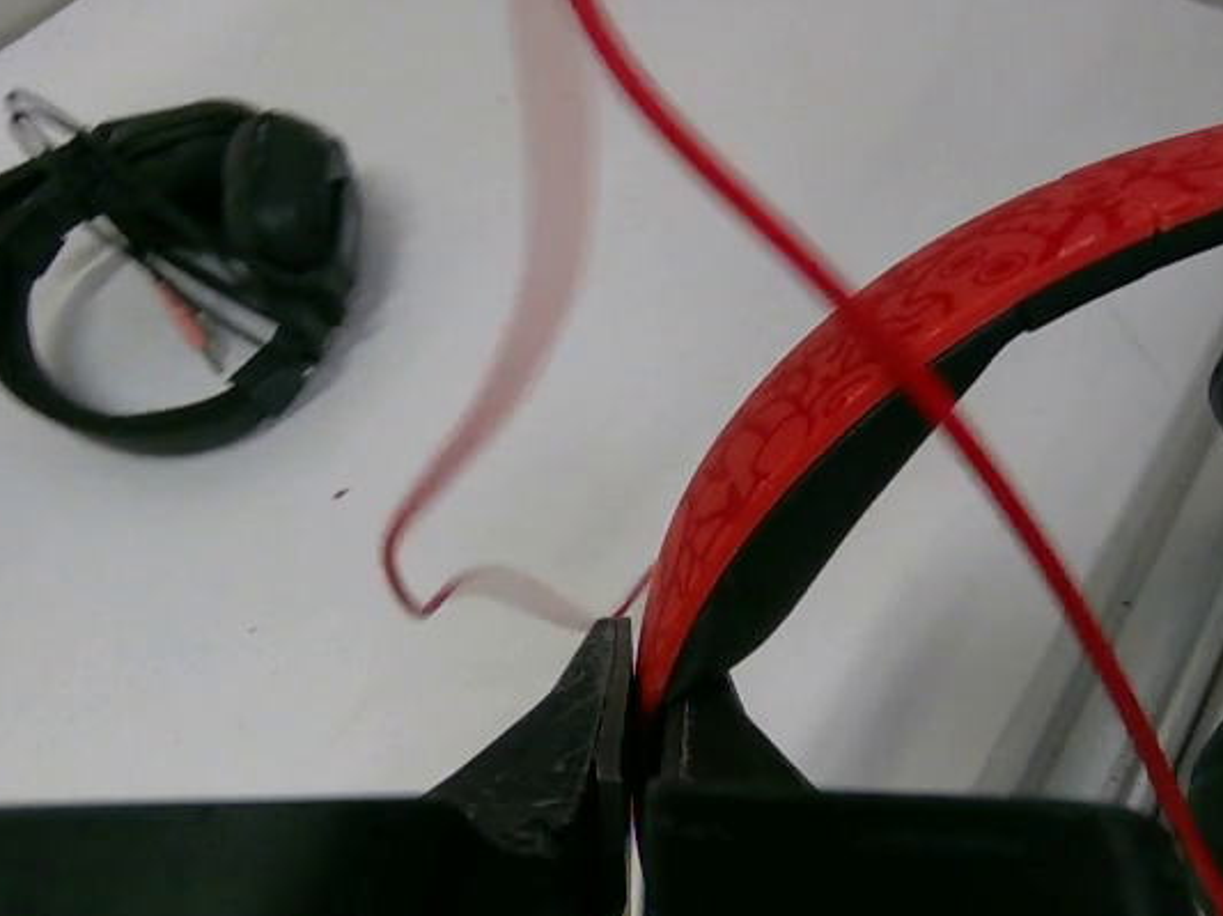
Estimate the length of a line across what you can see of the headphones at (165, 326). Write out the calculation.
Actual span ≈ 16.0 cm
Edges: (162, 112), (168, 454)
Span in the image = √((168 - 162)² + (454 - 112)²) = 342 px
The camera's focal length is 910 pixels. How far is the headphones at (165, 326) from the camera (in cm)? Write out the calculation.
Distance from the camera = focal length × actual span / span in the image = 910 × 16.0 / 342 = 42.6 cm
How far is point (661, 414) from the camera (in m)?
0.418
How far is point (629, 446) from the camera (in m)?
0.411
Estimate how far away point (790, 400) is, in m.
0.103
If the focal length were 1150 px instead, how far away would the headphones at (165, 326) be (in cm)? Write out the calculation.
Distance from the camera = focal length × actual span / span in the image = 1150 × 16.0 / 342 = 53.8 cm
